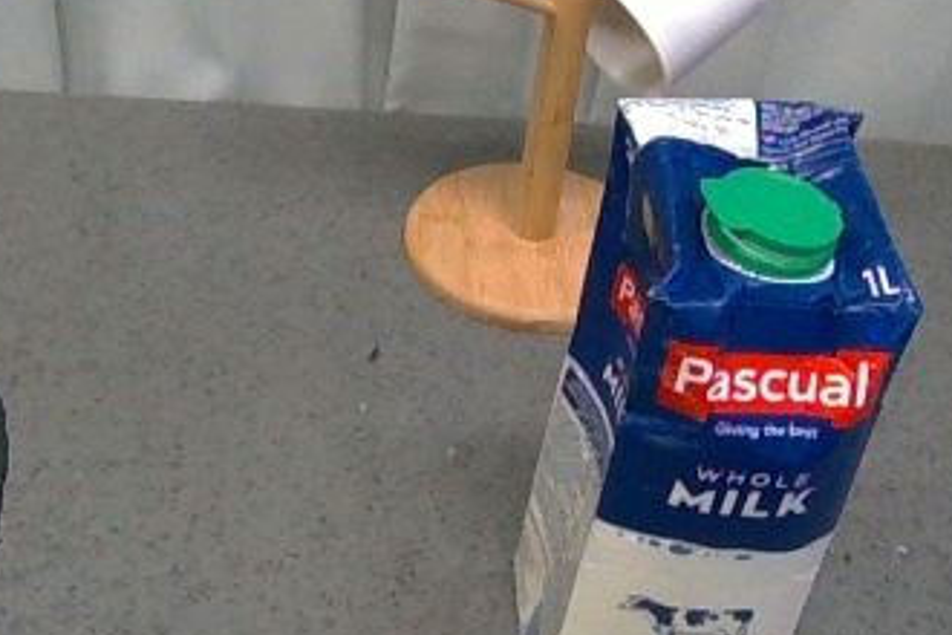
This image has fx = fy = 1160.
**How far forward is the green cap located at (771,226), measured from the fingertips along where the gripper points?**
15.4 centimeters in the pointing direction.

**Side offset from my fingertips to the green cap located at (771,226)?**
8.5 centimeters right.

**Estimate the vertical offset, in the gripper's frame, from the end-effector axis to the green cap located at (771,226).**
It's 7.3 centimeters down.

